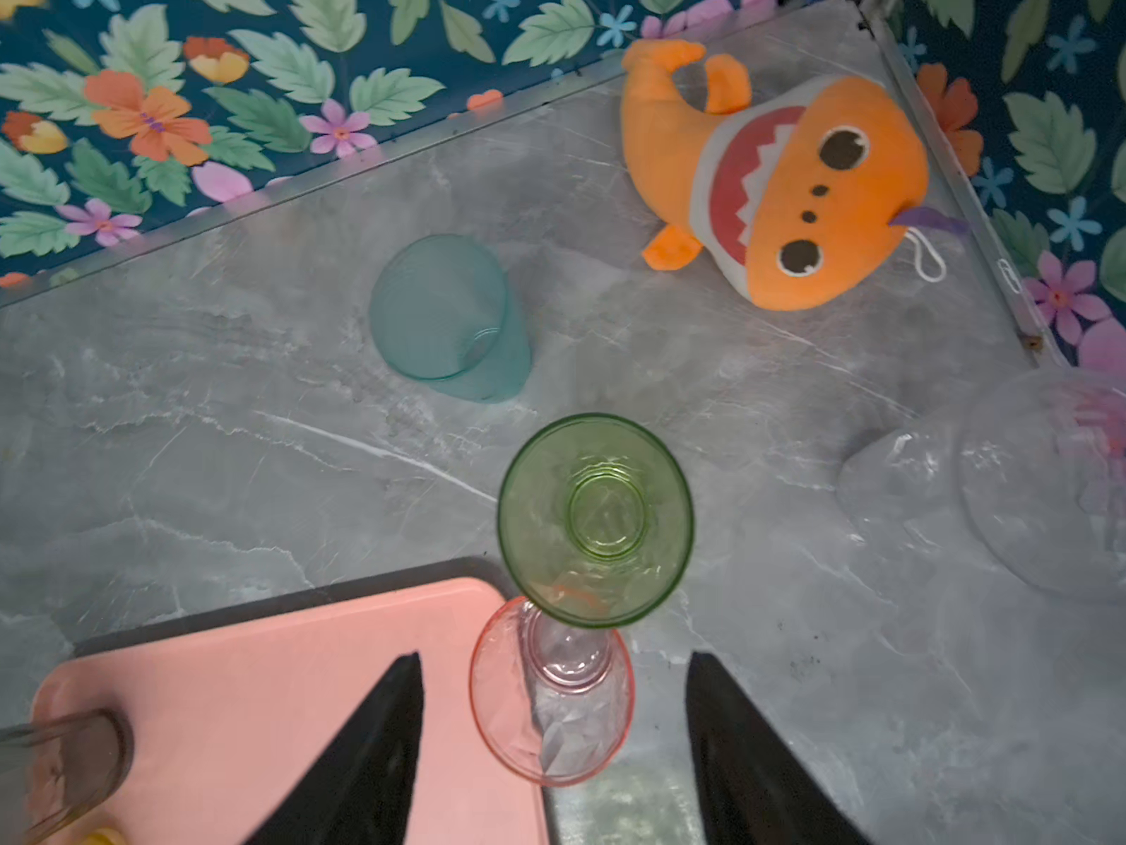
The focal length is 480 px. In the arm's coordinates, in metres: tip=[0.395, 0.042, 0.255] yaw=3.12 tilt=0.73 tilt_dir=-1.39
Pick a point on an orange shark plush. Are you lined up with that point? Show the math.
Orange shark plush: pixel (785, 184)
Where the gripper would land if lowered vertically: (588, 608)
Gap right in the picture ≈ 0.110 m
Gap up in the picture ≈ 0.206 m
Picture right, in the arm's axes = (cos(yaw), sin(yaw)) = (cos(3.12), sin(3.12)) = (-1.000, 0.022)
Picture up, in the arm's axes = (-sin(yaw), cos(yaw)) = (-0.022, -1.000)
Move = gap right * picture right + gap up * picture up = 0.110 * (-1.000, 0.022) + 0.206 * (-0.022, -1.000) = (-0.115, -0.204) m
New position = tip + move = (0.395, 0.042) + (-0.115, -0.204) = (0.280, -0.162) m
Distance to move = sqrt((-0.115)^2 + (-0.204)^2) = 0.234 m
Lined up (within 0.02 m)? 0.234 >= 0.02, so no
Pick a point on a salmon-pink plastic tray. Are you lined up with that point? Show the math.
Salmon-pink plastic tray: pixel (234, 701)
Where the gripper would land if lowered vertically: (588, 608)
Gap right in the picture ≈ -0.273 m
Gap up in the picture ≈ -0.084 m
Picture right, in the arm's axes = (cos(yaw), sin(yaw)) = (cos(3.12), sin(3.12)) = (-1.000, 0.022)
Picture up, in the arm's axes = (-sin(yaw), cos(yaw)) = (-0.022, -1.000)
Move = gap right * picture right + gap up * picture up = -0.273 * (-1.000, 0.022) + (-0.084) * (-0.022, -1.000) = (0.275, 0.078) m
New position = tip + move = (0.395, 0.042) + (0.275, 0.078) = (0.670, 0.120) m
Distance to move = sqrt(0.275^2 + 0.078^2) = 0.286 m
Lined up (within 0.02 m)? 0.286 >= 0.02, so no
